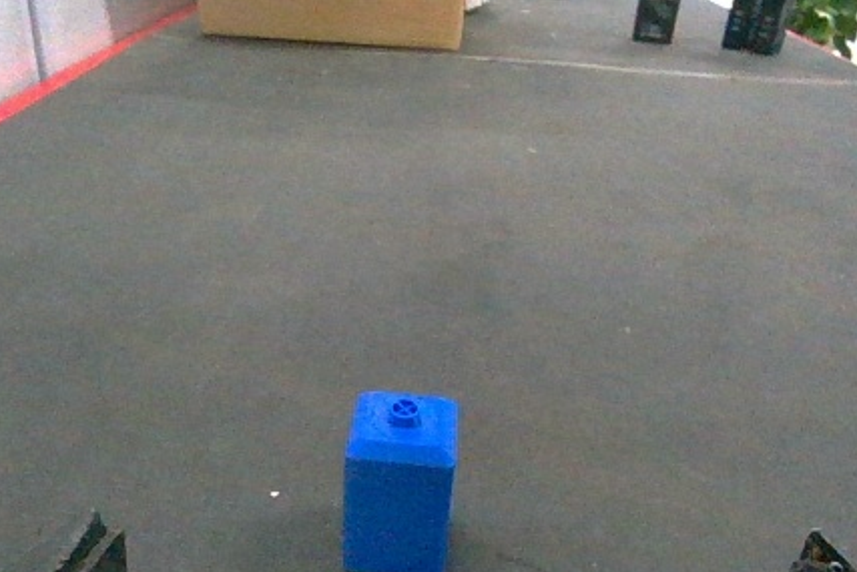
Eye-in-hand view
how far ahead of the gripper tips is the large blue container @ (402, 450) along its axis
18.3 cm
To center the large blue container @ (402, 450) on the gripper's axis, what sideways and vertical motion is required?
left 0.4 cm, down 13.5 cm
